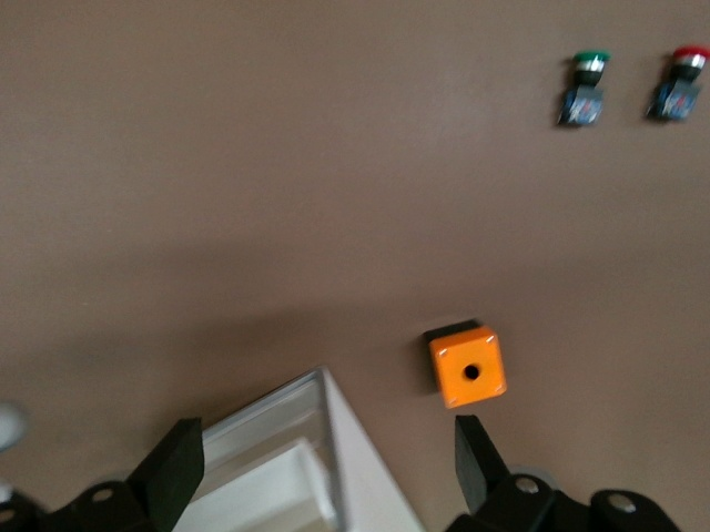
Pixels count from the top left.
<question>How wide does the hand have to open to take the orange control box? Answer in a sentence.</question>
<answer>The estimated width of the orange control box is 80 millimetres.</answer>
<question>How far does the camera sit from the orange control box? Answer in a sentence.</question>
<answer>Along the camera's viewing axis, the orange control box is 503 millimetres out.</answer>
